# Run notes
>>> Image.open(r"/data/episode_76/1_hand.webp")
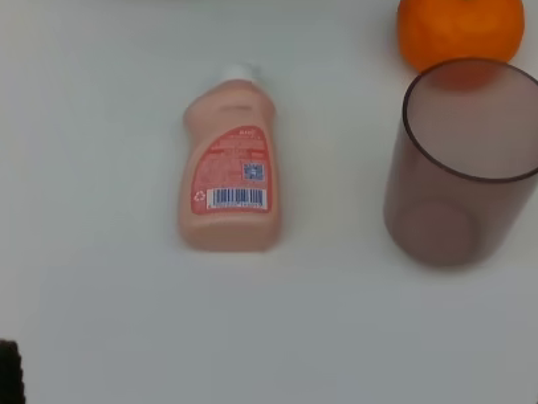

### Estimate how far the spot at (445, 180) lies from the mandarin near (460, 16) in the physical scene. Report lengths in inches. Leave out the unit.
5.7

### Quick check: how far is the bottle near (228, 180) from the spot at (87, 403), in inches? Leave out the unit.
5.1

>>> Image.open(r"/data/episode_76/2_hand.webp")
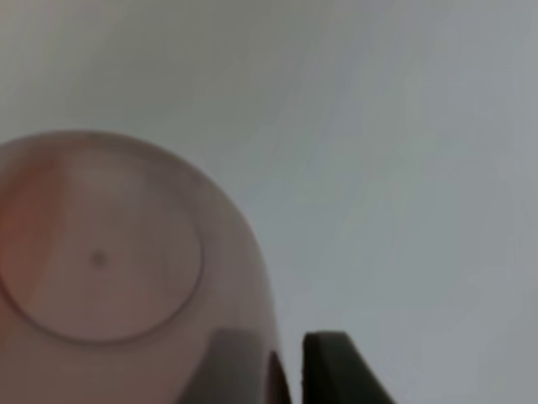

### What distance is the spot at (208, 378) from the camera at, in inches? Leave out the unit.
4.1

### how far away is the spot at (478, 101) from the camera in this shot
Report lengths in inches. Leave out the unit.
8.5

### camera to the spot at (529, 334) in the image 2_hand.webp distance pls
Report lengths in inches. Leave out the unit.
9.4

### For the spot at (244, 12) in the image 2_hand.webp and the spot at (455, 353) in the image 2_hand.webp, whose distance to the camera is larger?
spot at (455, 353) in the image 2_hand.webp

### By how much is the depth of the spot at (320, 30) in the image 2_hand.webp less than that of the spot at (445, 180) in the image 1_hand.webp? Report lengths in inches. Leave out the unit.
5.8

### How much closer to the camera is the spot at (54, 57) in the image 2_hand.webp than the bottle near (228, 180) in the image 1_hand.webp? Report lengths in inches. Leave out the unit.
8.2

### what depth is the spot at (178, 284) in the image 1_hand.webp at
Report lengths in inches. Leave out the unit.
16.7

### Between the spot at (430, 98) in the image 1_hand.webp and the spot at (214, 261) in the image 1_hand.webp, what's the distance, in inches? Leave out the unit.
5.6

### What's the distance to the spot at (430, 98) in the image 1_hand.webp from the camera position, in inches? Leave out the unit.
15.4

